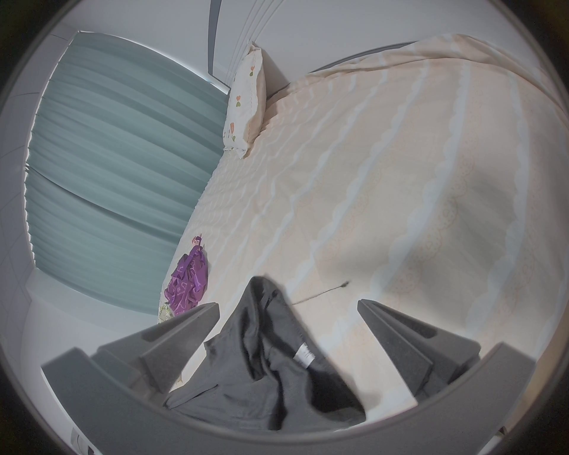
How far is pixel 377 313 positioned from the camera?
6.7 centimetres

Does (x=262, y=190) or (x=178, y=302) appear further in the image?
(x=178, y=302)

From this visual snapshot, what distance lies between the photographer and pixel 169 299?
17.47 inches

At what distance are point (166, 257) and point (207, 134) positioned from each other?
150.7 centimetres

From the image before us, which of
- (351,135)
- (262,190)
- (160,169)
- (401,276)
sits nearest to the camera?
(401,276)

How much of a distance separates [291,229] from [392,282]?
5.52 inches

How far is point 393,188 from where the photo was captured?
4.95 inches

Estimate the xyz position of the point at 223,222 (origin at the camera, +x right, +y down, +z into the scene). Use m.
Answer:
(-0.180, -0.015, 0.438)

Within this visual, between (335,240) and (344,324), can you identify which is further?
(335,240)

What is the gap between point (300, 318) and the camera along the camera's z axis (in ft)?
0.500

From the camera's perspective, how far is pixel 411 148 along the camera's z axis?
11.9cm

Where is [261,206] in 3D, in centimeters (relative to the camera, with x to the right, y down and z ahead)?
(-4.5, -4.3, 30.0)

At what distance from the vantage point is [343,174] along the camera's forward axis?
178 millimetres

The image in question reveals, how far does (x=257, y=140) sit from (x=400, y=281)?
559mm

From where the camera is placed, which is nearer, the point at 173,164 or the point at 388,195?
the point at 388,195

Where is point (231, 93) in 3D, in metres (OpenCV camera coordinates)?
(-0.215, -0.551, 0.487)

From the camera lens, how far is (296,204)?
224mm

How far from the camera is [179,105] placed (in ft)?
3.131

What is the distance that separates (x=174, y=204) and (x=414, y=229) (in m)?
1.801

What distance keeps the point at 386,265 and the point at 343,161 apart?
13.8 cm

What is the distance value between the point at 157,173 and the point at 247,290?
161.1 cm

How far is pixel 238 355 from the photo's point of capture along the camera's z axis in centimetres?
16.3

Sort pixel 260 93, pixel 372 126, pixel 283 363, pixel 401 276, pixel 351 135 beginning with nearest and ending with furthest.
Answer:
1. pixel 401 276
2. pixel 283 363
3. pixel 372 126
4. pixel 351 135
5. pixel 260 93
